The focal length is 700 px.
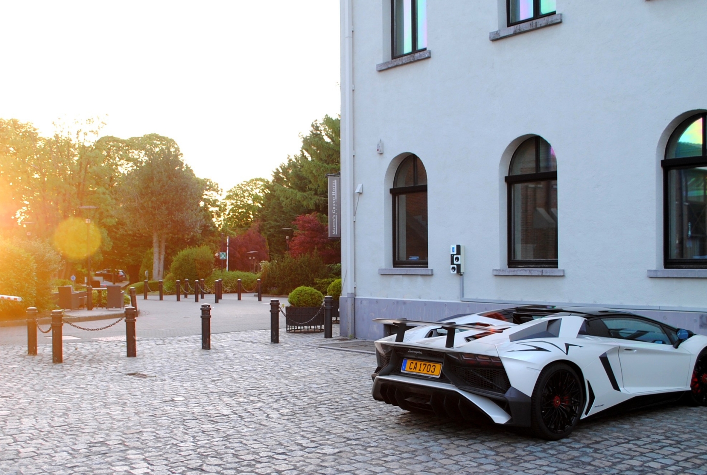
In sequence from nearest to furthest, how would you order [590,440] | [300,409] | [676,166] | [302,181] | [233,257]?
[590,440], [300,409], [676,166], [302,181], [233,257]

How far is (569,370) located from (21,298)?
60.9 feet

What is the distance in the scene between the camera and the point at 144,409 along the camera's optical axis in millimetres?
8100

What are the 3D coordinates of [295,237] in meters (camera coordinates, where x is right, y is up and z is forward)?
(-3.58, -0.04, 42.88)

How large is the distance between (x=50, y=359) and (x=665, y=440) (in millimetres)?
10406

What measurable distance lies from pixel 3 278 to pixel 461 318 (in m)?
17.4

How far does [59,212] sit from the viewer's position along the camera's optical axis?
51.9 metres

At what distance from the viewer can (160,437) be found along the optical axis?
6.71m

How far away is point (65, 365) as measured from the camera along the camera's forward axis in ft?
38.7

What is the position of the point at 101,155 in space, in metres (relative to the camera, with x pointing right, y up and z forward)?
(-19.55, 6.35, 54.04)

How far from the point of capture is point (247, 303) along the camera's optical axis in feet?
106

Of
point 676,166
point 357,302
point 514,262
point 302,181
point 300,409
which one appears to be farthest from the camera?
point 302,181

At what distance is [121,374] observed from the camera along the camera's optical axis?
10755 mm

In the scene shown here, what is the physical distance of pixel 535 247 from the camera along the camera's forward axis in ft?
41.3

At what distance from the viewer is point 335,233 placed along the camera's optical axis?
16.2 metres

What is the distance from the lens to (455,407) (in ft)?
21.5

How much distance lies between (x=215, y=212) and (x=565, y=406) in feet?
229

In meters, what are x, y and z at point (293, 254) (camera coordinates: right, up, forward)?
(-3.60, -1.02, 41.97)

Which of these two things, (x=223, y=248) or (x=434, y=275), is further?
(x=223, y=248)

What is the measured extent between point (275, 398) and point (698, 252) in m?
6.63

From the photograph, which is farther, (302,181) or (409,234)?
(302,181)

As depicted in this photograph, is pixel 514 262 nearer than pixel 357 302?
Yes

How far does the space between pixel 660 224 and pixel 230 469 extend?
7876 millimetres
